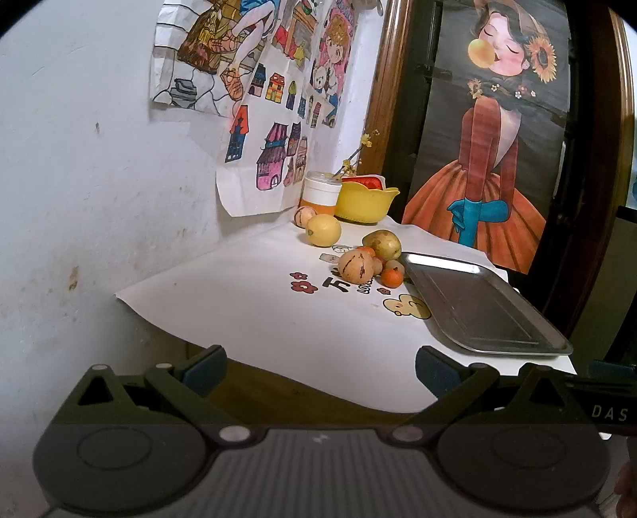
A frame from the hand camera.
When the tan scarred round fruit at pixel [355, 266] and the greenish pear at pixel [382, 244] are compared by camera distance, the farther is the greenish pear.
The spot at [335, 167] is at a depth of 85.2 centimetres.
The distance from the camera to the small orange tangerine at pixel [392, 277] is 37.7 centimetres.
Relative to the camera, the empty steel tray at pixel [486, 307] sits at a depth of 37.6 centimetres.
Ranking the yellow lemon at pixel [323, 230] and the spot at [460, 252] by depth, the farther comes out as the spot at [460, 252].
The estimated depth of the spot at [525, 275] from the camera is 101.3 centimetres.
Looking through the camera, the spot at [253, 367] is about 19.3 centimetres away.
